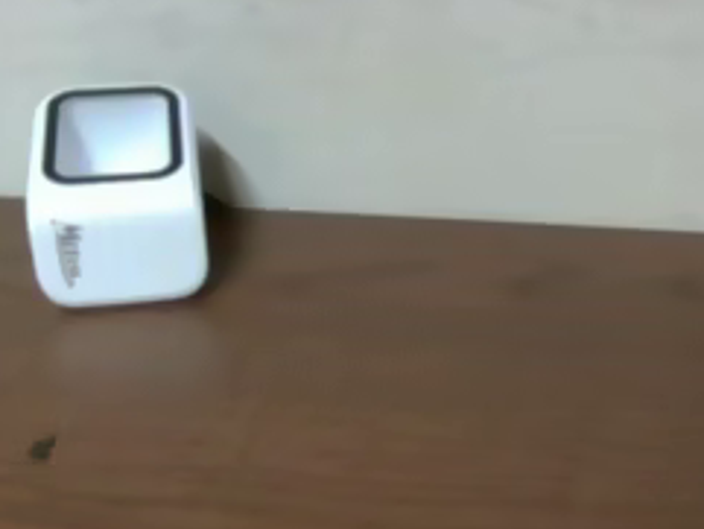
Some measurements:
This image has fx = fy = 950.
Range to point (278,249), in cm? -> 57.1
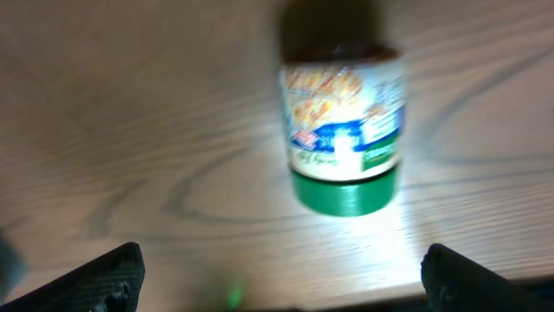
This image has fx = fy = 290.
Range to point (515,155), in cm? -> 20.1
